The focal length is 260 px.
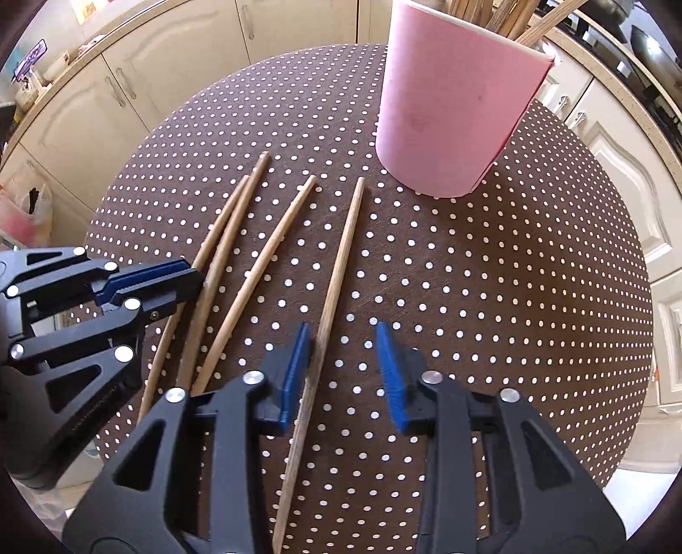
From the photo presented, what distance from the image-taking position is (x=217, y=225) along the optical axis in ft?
0.476

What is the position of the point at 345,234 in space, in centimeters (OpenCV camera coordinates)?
(0.1, -1.6, 14.3)

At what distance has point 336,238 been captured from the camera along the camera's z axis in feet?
0.475

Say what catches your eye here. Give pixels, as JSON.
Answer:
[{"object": "pink cup", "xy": [451, 114]}]

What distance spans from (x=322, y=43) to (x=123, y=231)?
37.16 inches

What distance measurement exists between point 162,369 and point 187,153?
0.160 meters

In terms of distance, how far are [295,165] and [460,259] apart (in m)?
0.119

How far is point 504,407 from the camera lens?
0.057 metres

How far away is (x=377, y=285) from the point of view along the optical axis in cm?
13.6

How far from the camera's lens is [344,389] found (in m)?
0.118

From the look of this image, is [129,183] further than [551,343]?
Yes

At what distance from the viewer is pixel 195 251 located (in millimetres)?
143

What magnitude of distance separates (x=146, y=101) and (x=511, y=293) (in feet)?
3.194

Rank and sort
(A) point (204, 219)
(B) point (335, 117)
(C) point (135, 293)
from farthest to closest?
1. (B) point (335, 117)
2. (A) point (204, 219)
3. (C) point (135, 293)

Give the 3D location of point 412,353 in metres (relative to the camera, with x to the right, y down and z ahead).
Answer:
(0.026, 0.034, 0.091)

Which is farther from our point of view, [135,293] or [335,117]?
[335,117]

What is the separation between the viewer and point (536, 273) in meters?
0.137

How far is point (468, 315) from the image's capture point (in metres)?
0.130
